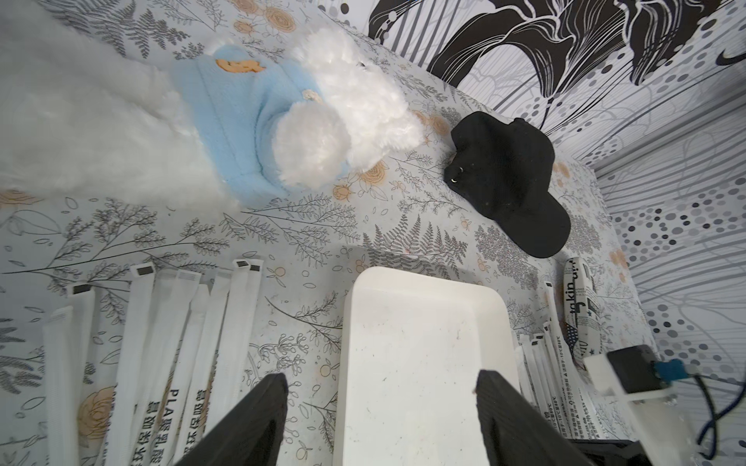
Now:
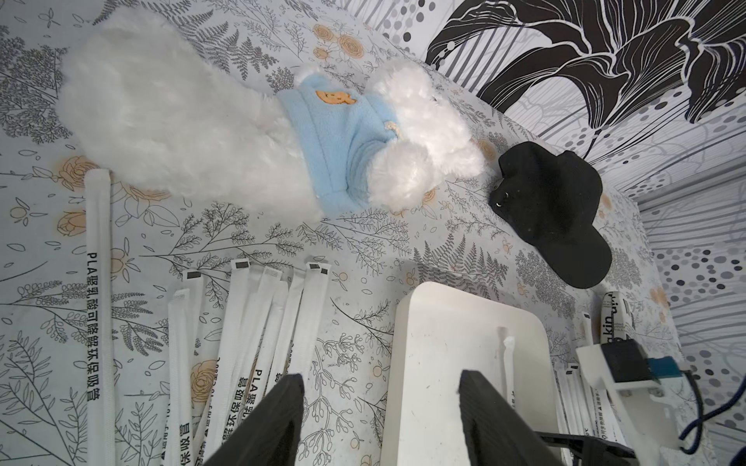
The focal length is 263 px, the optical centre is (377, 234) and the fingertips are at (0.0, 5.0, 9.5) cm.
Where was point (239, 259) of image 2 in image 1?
[142, 265]
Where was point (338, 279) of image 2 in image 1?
[274, 275]
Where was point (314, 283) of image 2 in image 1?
[243, 283]
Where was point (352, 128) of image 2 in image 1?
[259, 98]
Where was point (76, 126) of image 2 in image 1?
out of view
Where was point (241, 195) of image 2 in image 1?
[107, 183]
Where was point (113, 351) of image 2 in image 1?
out of view
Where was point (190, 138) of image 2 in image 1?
out of view
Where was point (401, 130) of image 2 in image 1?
[323, 99]
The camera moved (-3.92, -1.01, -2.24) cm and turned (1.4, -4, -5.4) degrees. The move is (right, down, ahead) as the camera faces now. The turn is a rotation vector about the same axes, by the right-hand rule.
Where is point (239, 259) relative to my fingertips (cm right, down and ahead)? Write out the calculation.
Match in image 1: (142, 265)
Lens distortion: small
Without the rotation = (142, 265) rotated by (-1.4, 4, 5.4) degrees = (171, 249)
Shift in x = 171 - 239 = -68 px
Pixels from centre = 171 - 377 = -206 px
Depth = (focal length × move right - pixels from centre × move ahead) / shift = (263 × (-3.92) - (-206) × (-2.24)) / (-68) = (-1030.96 - 461.44) / (-68) = -1492.4 / (-68) = 21.9 cm
Right of the camera = (x - centre x) × depth / focal length = (239 - 377) × 21.9 / 263 = -11.5 cm
Down from the camera = (y - centre y) × depth / focal length = (259 - 234) × 21.9 / 263 = 2.1 cm
From the fingertips = (right, down, depth) - fingertips = (-11.5, 2.1, 21.9) - (0.0, 5.0, 9.5) = (-11.5, -2.9, 12.4) cm
Would closing now pinch that exact spot? no
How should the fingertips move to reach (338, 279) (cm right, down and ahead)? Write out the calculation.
Match in image 1: (274, 275)
Lens distortion: small
Without the rotation = (274, 275) rotated by (-1.4, 4, 5.4) degrees = (291, 272)
Shift in x = 291 - 338 = -47 px
Pixels from centre = 291 - 377 = -86 px
Depth = (focal length × move right - pixels from centre × move ahead) / shift = (263 × (-3.92) - (-86) × (-2.24)) / (-47) = (-1030.96 - 192.64) / (-47) = -1223.6 / (-47) = 26.0 cm
Right of the camera ≈ -3.9 cm
Down from the camera ≈ 4.1 cm
From the fingertips = (right, down, depth) - fingertips = (-3.9, 4.1, 26.0) - (0.0, 5.0, 9.5) = (-3.9, -0.9, 16.5) cm
Would closing now pinch that exact spot? no
